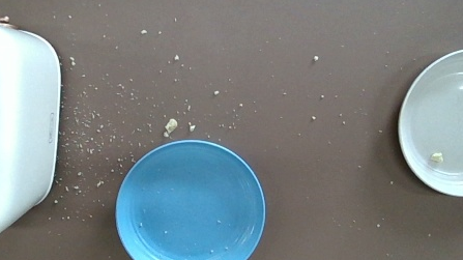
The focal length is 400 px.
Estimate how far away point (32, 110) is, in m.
0.427
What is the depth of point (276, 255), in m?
0.564
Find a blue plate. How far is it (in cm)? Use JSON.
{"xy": [190, 210], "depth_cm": 54.9}
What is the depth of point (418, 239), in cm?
56.4
